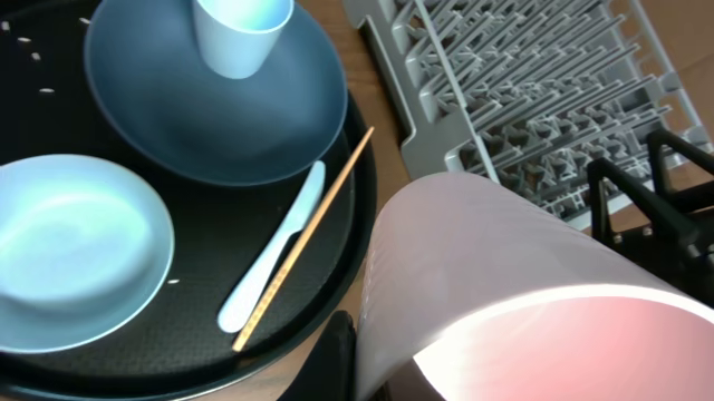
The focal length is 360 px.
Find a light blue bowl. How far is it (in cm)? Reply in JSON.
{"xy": [78, 251], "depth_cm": 25.5}
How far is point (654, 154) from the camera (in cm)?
32.8
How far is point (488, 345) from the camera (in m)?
0.11
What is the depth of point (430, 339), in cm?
5.9
